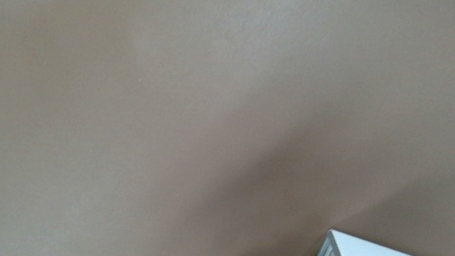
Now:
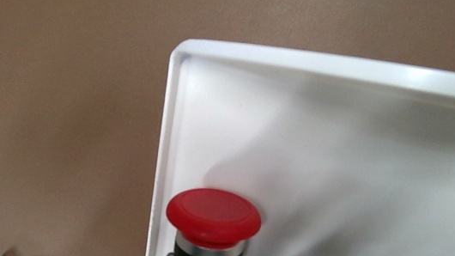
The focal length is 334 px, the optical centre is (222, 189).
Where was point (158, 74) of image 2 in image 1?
[149, 194]
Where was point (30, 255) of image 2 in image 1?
out of view
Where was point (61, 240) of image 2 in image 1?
out of view
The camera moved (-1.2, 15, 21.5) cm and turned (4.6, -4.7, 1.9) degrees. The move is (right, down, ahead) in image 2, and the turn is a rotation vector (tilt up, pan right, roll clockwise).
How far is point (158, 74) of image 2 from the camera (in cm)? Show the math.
In image 1: (149, 194)
Lens distortion: small
With the camera's turn undone = (149, 194) rotated by (-4.6, 4.7, -1.9) degrees = (178, 223)
Disparity in y = 223 − 74 = 149 px
Pixels from centre = 223 − 189 = 34 px
Depth = (focal length × move down − pixels from centre × move ahead) / disparity = (334 × 15 − 34 × 21.5) / 149 = (5010 − 731) / 149 = 4279 / 149 = 28.7 cm
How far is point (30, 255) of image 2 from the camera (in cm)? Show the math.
In image 1: out of view, so can't triangulate
Depth by eye ≈ 37.5 cm
